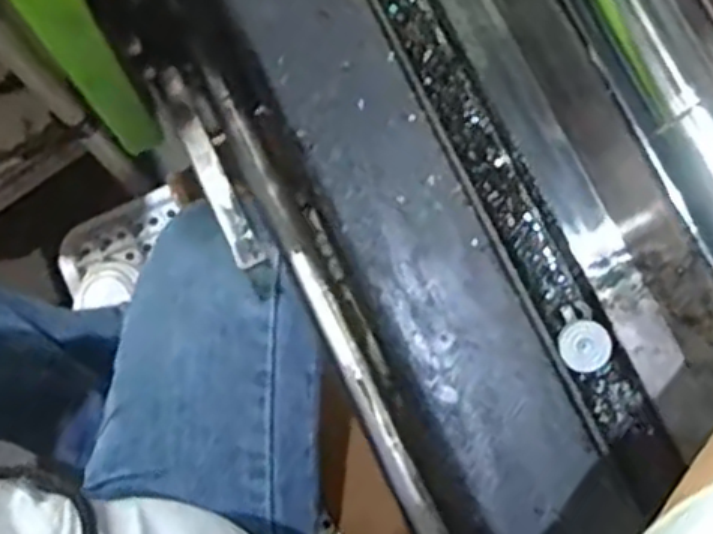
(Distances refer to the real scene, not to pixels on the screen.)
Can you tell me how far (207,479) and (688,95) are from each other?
1.165ft

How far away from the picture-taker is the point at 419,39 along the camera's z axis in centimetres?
57.6

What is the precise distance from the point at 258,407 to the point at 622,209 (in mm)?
257

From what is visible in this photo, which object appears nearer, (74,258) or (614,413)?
(614,413)

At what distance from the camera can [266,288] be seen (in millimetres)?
562

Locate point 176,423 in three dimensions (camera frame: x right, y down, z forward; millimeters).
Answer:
(-112, 98, 563)

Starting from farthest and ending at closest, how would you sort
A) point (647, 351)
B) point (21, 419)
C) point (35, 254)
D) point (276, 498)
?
point (35, 254) → point (21, 419) → point (276, 498) → point (647, 351)

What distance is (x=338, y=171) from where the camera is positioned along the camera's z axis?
566 mm

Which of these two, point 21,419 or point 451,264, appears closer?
point 451,264

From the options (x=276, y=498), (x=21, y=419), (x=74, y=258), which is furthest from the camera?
(x=74, y=258)

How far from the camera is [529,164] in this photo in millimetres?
557

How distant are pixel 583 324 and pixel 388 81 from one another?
0.641ft

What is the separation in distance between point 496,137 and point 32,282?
1.073m

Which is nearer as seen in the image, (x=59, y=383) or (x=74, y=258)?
(x=59, y=383)

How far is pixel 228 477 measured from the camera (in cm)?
56.3

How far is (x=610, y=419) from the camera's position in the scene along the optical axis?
0.535 meters

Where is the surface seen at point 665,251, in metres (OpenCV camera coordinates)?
(0.186, -0.009, 0.537)

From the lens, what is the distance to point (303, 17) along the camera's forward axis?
58.5 centimetres

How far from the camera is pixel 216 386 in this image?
560 millimetres

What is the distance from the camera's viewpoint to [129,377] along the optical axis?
0.598 metres

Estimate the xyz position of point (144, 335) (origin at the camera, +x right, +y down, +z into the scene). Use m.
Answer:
(-0.139, 0.045, 0.594)

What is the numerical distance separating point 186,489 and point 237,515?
3.6 centimetres

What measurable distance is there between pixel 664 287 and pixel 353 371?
203 millimetres
